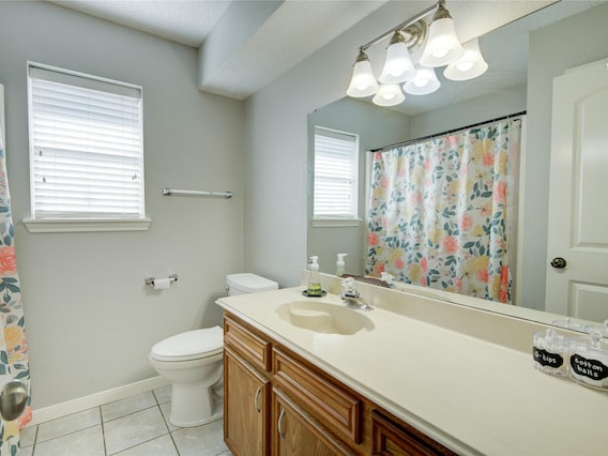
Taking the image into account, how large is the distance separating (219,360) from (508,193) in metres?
1.73

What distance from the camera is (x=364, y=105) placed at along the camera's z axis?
1589mm

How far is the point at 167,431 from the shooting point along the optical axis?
1767 mm

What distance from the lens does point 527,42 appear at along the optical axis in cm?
105

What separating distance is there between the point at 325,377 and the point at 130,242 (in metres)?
1.77

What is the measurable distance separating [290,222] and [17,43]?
1.92 m

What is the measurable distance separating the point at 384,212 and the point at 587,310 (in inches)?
31.7

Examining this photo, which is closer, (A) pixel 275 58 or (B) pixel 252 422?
(B) pixel 252 422

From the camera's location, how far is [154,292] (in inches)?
86.7

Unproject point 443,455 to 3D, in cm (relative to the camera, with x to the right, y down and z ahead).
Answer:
(29, 47, 63)

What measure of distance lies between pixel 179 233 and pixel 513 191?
2.08 meters

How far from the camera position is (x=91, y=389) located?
1.99 m

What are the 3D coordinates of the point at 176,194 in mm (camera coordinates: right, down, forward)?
(-962, -253, 2244)

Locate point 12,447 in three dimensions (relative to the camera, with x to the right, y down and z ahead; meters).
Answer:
(-1.41, 1.06, 1.42)

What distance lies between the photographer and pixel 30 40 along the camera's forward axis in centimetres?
176

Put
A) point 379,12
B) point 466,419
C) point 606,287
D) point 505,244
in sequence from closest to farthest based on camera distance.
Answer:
point 466,419 < point 606,287 < point 505,244 < point 379,12

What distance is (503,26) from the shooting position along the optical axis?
110cm

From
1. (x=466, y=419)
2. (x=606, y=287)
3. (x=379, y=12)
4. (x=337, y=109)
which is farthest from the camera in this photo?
(x=337, y=109)

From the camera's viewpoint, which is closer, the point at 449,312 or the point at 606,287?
the point at 606,287

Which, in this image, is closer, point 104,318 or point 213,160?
point 104,318

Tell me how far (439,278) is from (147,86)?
2250 millimetres

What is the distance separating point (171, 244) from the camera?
7.40 feet

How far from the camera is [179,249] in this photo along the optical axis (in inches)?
90.1
